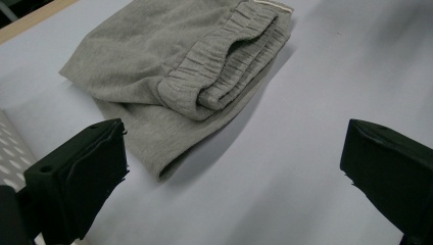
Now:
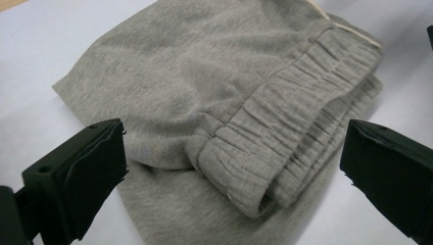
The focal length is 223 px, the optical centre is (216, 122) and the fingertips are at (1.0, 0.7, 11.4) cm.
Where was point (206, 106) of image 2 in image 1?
[162, 61]
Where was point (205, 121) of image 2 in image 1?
[161, 69]
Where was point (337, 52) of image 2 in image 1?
[249, 14]
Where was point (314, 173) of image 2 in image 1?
[239, 91]
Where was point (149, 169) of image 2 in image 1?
[129, 110]
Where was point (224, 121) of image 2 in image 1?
[174, 67]
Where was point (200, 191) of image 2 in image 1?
[164, 115]
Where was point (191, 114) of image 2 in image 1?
[152, 66]
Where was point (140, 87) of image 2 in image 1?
[118, 58]
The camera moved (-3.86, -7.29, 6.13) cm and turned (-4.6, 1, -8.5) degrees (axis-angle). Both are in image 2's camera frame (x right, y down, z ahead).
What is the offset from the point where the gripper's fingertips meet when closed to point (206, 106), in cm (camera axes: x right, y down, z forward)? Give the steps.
Match in image 1: (162, 61)
Lens distortion: small
Without the rotation = (162, 61) rotated by (4.6, -1, 8.5) degrees = (168, 33)
Shift in y = 33 - 106 = -73 px
Pixels from centre = 33 - 122 = -89 px
Depth = (focal length · move down - pixels from centre · move ahead) / shift = (223 · (-7.29) - (-89) · 6.13) / (-73) = (-1625.67 - (-545.57)) / (-73) = -1080.1 / (-73) = 14.8 cm
Right of the camera = (x - centre x) · depth / focal length = (206 - 216) · 14.8 / 223 = -0.7 cm
Down from the camera = (y - centre y) · depth / focal length = (106 - 122) · 14.8 / 223 = -1.1 cm
Offset = (right, down, depth) - fingertips = (-0.7, -1.1, 14.8) - (1.0, 0.7, 11.4) = (-1.7, -1.8, 3.4) cm
Would closing now pinch that exact spot? no
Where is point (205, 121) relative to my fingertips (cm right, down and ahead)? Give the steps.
Match in image 1: (161, 69)
Lens distortion: small
Without the rotation = (161, 69) rotated by (4.6, -1, 8.5) degrees = (166, 41)
Shift in y = 41 - 121 = -80 px
Pixels from centre = 41 - 122 = -81 px
Depth = (focal length · move down - pixels from centre · move ahead) / shift = (223 · (-7.29) - (-81) · 6.13) / (-80) = (-1625.67 - (-496.53)) / (-80) = -1129.14 / (-80) = 14.1 cm
Right of the camera = (x - centre x) · depth / focal length = (205 - 216) · 14.1 / 223 = -0.7 cm
Down from the camera = (y - centre y) · depth / focal length = (121 - 122) · 14.1 / 223 = -0.1 cm
Offset = (right, down, depth) - fingertips = (-0.7, -0.1, 14.1) - (1.0, 0.7, 11.4) = (-1.7, -0.8, 2.7) cm
Would closing now pinch that exact spot? no
